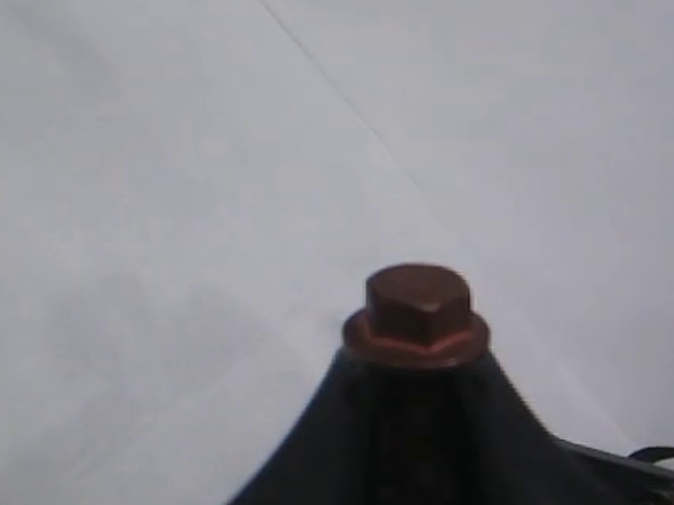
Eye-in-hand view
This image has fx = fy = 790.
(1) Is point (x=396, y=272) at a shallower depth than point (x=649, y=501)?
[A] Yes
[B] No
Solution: [A] Yes
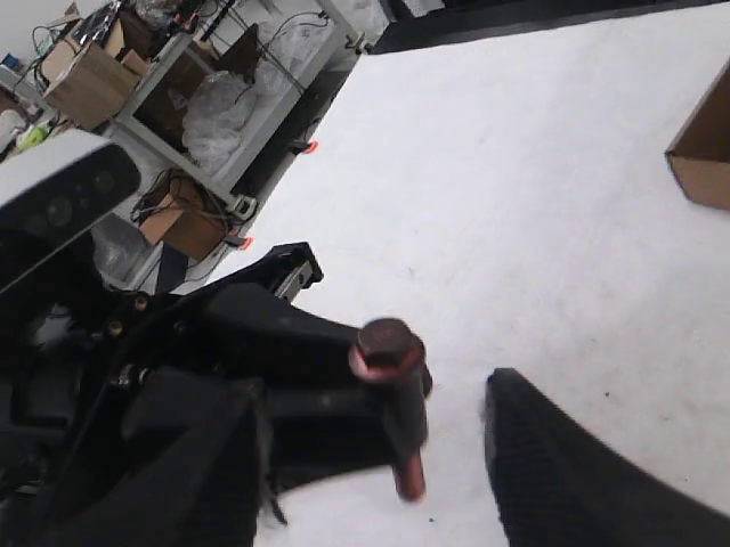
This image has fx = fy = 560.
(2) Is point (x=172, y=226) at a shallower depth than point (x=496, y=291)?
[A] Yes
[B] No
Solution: [B] No
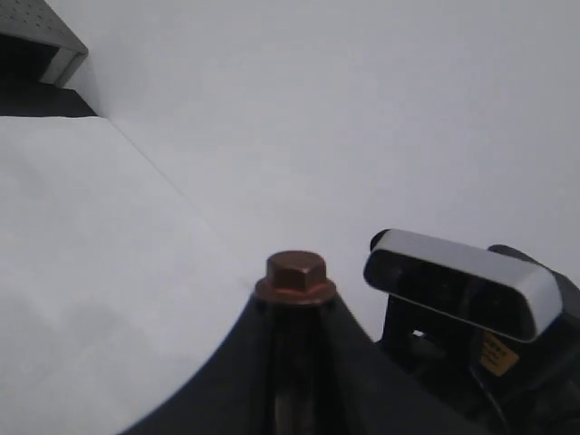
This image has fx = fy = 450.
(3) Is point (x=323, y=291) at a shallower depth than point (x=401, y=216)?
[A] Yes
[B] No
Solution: [A] Yes
